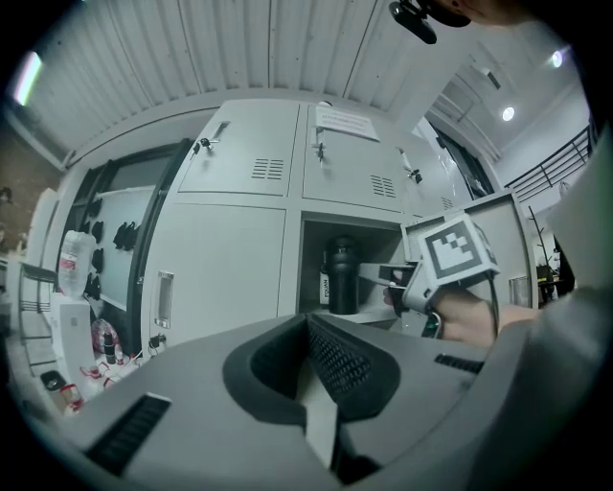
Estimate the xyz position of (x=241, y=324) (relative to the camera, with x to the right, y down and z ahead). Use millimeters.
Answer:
(-113, 141, 223)

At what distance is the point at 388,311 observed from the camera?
32.5 cm

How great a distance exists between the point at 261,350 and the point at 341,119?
633mm

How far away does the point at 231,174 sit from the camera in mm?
299

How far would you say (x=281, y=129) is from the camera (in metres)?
0.360

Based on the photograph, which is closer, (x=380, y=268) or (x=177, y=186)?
(x=380, y=268)

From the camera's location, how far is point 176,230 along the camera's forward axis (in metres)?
0.249

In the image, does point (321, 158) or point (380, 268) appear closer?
point (380, 268)

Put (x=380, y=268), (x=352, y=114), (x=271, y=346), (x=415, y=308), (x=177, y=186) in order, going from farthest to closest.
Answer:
(x=352, y=114)
(x=177, y=186)
(x=380, y=268)
(x=415, y=308)
(x=271, y=346)

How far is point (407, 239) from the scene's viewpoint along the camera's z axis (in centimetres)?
31.2

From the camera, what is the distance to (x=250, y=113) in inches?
14.63

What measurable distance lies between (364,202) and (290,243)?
7.94 inches

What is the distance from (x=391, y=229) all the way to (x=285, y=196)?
274mm

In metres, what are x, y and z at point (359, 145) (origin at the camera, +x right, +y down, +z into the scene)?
(0.167, -0.311, 0.387)

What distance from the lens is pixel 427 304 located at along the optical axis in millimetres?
124

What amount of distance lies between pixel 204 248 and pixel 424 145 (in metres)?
0.912

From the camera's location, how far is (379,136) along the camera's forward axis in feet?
1.390

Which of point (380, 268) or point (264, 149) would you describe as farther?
point (264, 149)

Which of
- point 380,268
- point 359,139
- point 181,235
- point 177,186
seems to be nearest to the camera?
point 380,268

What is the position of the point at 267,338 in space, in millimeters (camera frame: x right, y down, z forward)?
(-21, 52, 71)

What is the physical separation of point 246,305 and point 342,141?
495 millimetres

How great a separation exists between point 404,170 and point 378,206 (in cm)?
21.6

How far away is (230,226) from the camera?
267mm
